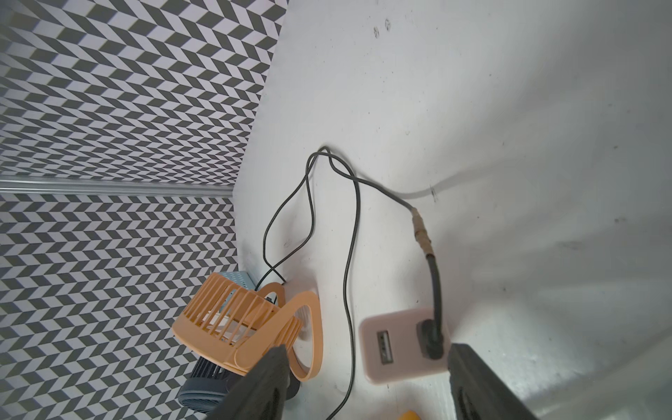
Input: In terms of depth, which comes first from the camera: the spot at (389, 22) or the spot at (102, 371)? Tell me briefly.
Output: That would be the spot at (389, 22).
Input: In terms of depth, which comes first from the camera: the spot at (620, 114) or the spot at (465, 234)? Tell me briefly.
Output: That would be the spot at (620, 114).
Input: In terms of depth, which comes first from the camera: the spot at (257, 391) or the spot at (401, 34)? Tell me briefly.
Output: That would be the spot at (257, 391).
